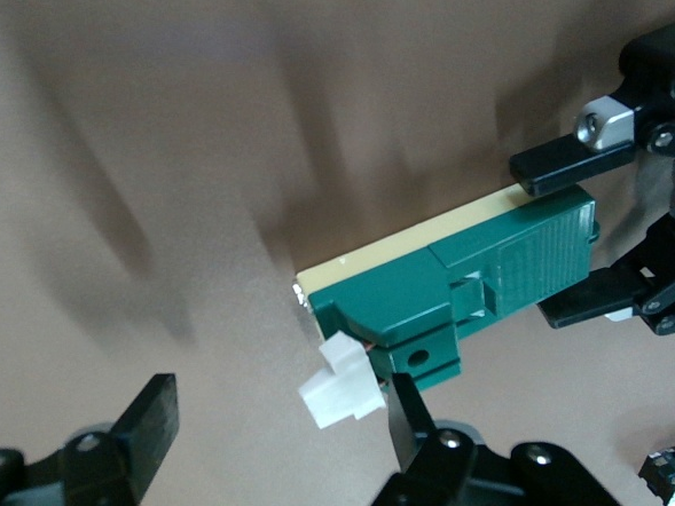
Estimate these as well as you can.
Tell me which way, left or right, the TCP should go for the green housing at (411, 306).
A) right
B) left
A
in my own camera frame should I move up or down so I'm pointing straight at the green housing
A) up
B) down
A
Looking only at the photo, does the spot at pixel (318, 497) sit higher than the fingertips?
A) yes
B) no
B
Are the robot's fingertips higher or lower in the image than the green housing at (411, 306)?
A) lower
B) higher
A
